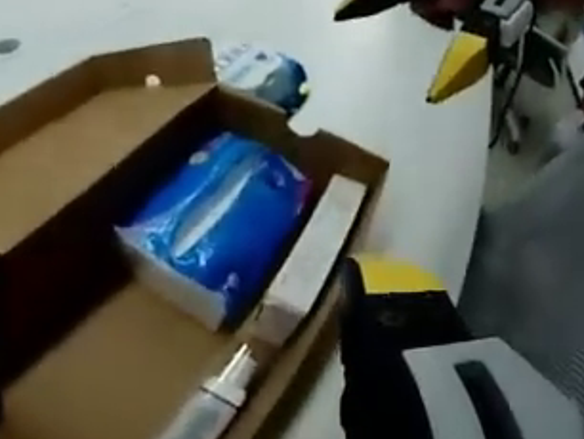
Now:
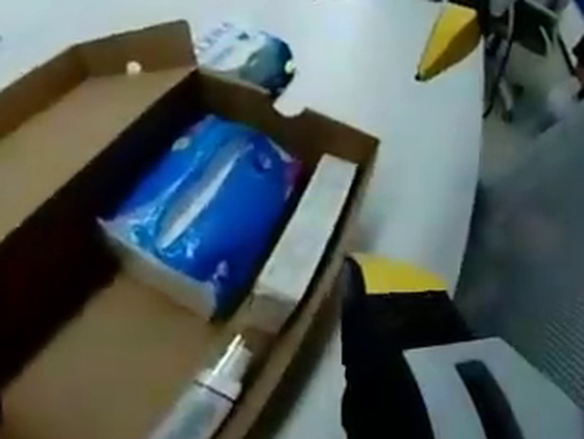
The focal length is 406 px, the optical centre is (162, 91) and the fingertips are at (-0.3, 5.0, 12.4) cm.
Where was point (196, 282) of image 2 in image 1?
[207, 291]
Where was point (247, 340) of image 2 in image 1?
[252, 350]
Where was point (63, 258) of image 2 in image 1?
[77, 262]
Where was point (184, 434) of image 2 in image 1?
[187, 438]
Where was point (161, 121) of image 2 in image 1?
[179, 135]
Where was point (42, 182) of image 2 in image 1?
[60, 188]
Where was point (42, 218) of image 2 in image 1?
[58, 223]
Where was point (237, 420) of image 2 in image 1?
[241, 427]
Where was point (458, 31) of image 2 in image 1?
[470, 58]
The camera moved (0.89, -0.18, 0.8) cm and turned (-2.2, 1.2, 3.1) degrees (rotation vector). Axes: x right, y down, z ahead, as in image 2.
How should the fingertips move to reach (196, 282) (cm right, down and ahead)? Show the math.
Same point in image 1: (207, 291)
Lens distortion: too large to triangulate
Estimated depth ≈ 22.1 cm
Right of the camera ≈ 2.0 cm
Down from the camera ≈ 11.3 cm
From the fingertips = (right, down, depth) − fingertips = (2.0, 11.3, 22.1) − (-0.3, 5.0, 12.4) = (2.3, 6.3, 9.7) cm
Between the fingers? no
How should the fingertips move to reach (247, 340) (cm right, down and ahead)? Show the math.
Same point in image 1: (252, 350)
Lens distortion: too large to triangulate
Estimated depth ≈ 21.7 cm
Right of the camera ≈ 5.4 cm
Down from the camera ≈ 15.8 cm
From the fingertips = (right, down, depth) − fingertips = (5.4, 15.8, 21.7) − (-0.3, 5.0, 12.4) = (5.7, 10.8, 9.3) cm
Between the fingers? no
